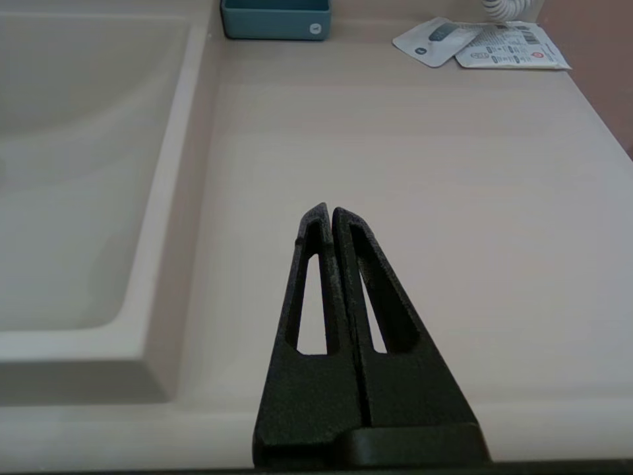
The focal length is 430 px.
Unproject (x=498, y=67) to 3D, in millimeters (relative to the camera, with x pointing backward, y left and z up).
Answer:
(-450, -193, 181)

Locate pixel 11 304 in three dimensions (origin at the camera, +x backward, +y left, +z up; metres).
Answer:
(-0.305, 0.229, -0.050)

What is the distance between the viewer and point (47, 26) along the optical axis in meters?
0.38

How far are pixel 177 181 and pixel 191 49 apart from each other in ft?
0.50

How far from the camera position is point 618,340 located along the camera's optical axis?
0.27 m

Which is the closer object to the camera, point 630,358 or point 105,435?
point 105,435

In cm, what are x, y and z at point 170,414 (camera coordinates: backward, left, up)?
(-23.1, 8.2, -9.9)

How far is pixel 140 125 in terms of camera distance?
39.5 centimetres

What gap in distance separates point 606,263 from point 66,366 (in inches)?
13.89

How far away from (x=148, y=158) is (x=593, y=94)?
2.053ft

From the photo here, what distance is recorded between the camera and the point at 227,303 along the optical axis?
0.902 feet

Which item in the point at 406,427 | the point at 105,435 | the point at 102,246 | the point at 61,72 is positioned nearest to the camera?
the point at 406,427

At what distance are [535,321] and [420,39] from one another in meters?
0.34

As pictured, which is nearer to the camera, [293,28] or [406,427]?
[406,427]

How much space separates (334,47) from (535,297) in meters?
0.33

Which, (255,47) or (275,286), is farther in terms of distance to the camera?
(255,47)

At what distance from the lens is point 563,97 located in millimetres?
428

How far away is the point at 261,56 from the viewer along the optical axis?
447mm

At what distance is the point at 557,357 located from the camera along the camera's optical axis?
0.860 ft

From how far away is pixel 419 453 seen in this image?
0.06m

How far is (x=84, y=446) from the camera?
21.9 centimetres

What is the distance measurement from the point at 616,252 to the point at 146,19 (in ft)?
1.44

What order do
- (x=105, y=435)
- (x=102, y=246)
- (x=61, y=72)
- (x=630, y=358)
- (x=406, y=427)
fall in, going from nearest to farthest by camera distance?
(x=406, y=427)
(x=105, y=435)
(x=630, y=358)
(x=102, y=246)
(x=61, y=72)
